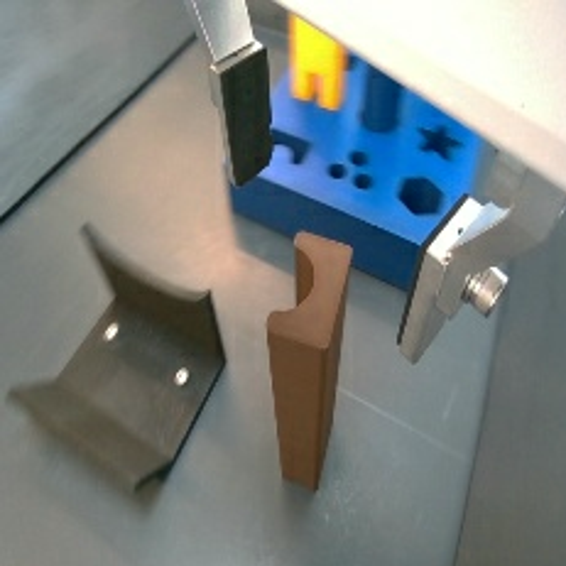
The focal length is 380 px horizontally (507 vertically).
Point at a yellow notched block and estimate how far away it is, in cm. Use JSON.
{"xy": [317, 62], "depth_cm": 39.3}
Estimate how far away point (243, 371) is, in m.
0.33
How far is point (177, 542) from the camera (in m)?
0.27
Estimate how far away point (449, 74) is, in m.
0.08
